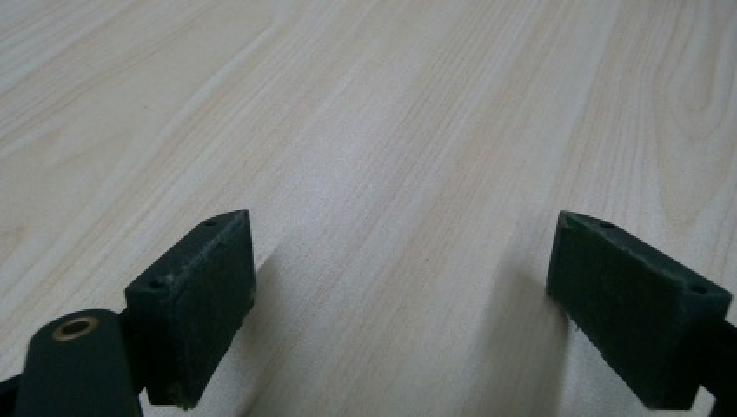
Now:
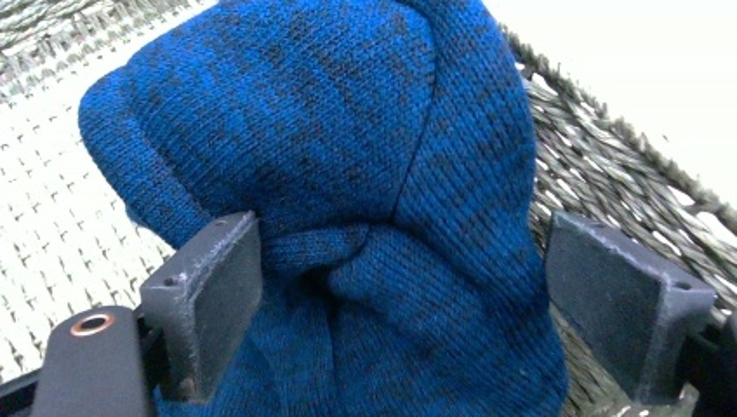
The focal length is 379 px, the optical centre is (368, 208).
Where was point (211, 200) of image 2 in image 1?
moved
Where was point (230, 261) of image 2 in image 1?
on the gripper
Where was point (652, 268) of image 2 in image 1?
on the gripper
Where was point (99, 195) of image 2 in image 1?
out of view
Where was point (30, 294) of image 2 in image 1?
out of view
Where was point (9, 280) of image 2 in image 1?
out of view
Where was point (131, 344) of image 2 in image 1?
on the gripper
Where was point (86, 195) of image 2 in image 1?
out of view
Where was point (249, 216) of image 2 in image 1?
on the gripper
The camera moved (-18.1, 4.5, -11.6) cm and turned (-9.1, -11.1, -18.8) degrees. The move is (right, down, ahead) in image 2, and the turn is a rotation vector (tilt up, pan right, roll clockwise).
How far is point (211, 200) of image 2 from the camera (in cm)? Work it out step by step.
In image 1: it moved, so can't triangulate
Depth ≈ 8.9 cm
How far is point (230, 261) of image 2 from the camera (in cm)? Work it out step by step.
In image 1: it moves with the camera, so can't triangulate
Depth ≈ 7.7 cm
